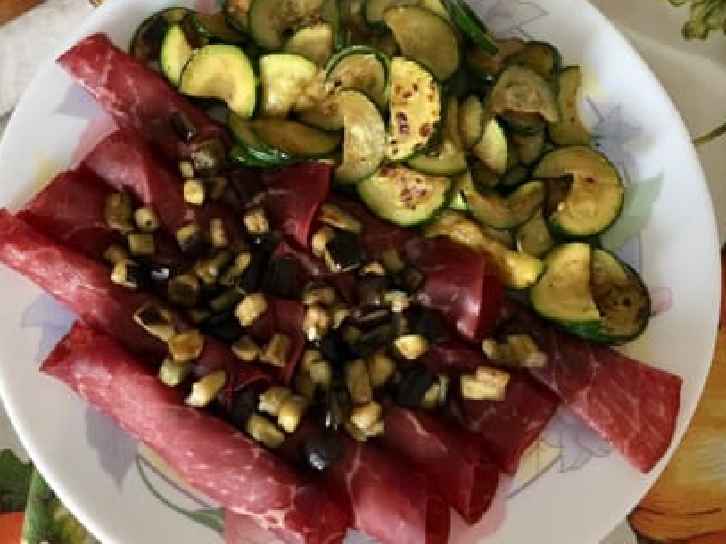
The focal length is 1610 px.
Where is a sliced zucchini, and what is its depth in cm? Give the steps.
Pixel: (591, 295)
Edge pixels: (544, 270), (646, 323)
Size in the image = sqrt((646 - 544)^2 + (323 - 270)^2) = 115 px
True size ≈ 4.0 cm
Depth = focal length * true size / size in the image = 1610 * 4.0 / 115 = 56.0 cm
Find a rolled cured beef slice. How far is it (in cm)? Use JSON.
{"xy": [204, 445], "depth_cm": 53.9}
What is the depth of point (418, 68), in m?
0.562
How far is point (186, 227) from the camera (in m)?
0.570
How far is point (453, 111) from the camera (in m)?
0.579
